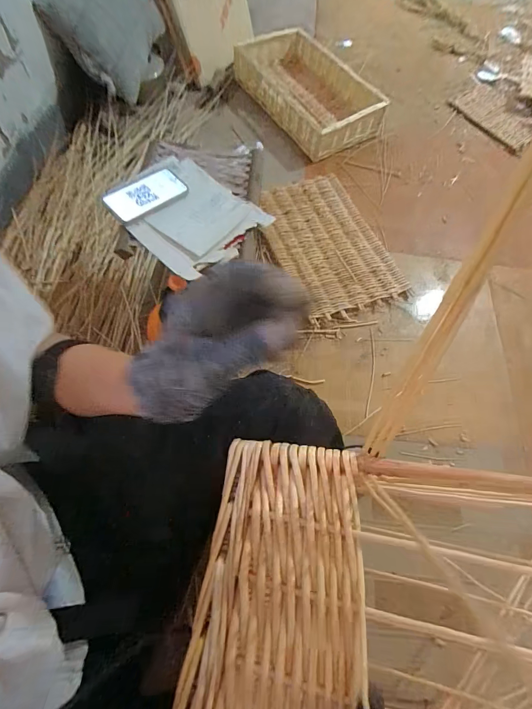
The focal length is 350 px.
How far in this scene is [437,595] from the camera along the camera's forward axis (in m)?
0.71

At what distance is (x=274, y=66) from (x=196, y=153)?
891 millimetres

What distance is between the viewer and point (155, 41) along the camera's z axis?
40.52 inches

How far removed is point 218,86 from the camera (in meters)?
1.18

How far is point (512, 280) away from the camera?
1.04 m

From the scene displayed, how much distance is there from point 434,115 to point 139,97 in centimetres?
104.8

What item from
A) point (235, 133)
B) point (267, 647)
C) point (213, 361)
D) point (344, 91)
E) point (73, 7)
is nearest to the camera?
point (213, 361)

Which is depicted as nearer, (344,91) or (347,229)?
(347,229)

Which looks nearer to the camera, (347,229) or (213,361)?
(213,361)

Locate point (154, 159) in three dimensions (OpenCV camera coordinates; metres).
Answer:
(-0.225, -0.393, 0.709)

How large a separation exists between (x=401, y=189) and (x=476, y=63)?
819 millimetres

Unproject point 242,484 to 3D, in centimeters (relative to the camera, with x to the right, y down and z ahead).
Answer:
(-2.4, 13.3, 36.1)

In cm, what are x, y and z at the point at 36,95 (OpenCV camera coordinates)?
(-56.6, -64.1, 86.8)

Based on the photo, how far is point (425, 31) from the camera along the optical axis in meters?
1.52

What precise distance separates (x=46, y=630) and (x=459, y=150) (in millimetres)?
1515

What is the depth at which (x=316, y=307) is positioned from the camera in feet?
3.10

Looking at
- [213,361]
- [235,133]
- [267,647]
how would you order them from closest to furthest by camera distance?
[213,361]
[267,647]
[235,133]

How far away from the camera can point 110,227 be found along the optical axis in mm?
912

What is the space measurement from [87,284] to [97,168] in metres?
0.38

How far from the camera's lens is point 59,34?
85.0cm

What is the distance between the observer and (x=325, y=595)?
0.994ft

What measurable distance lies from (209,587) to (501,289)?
1.10 meters
